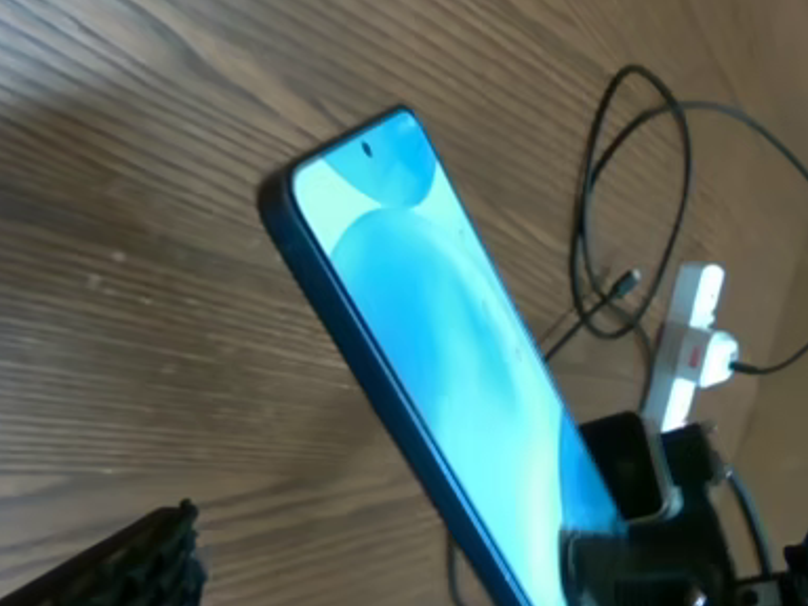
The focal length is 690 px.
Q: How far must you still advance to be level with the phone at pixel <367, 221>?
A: Close to 0.062m.
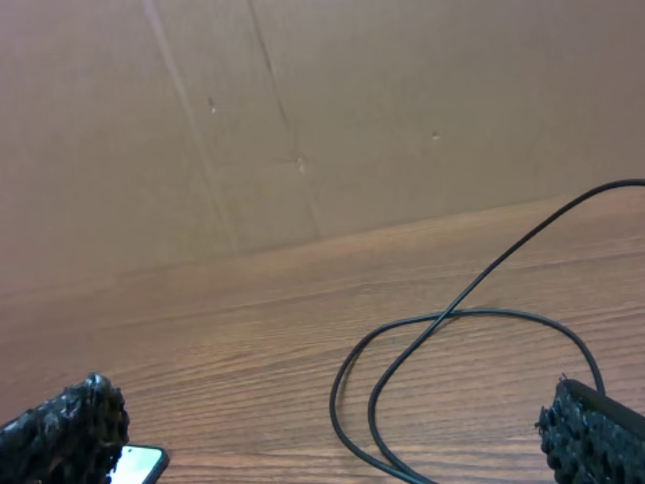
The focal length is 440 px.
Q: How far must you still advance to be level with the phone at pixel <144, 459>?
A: Close to 0.164m.
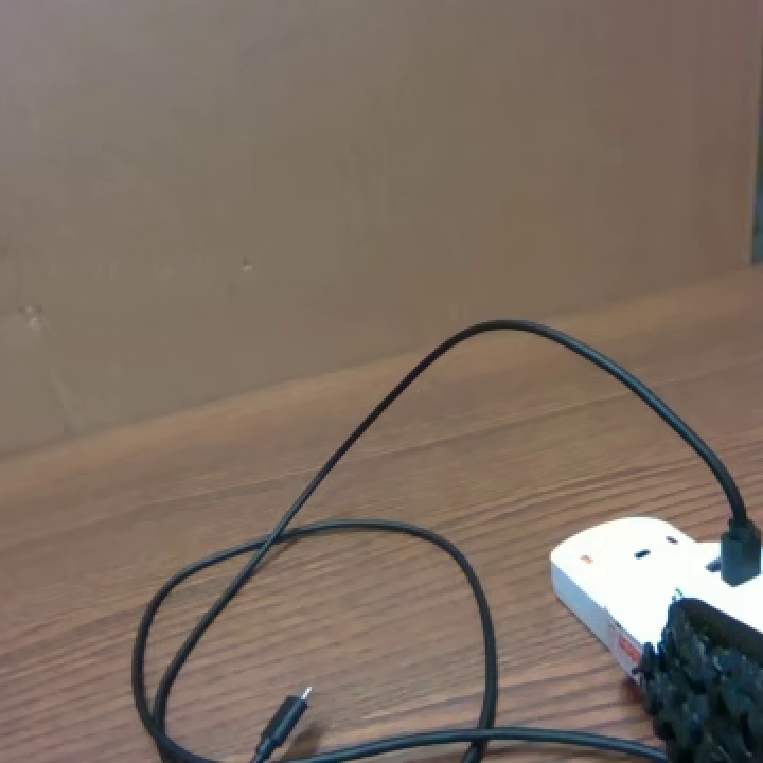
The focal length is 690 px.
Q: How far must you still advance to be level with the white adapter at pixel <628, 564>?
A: Close to 0.176m.
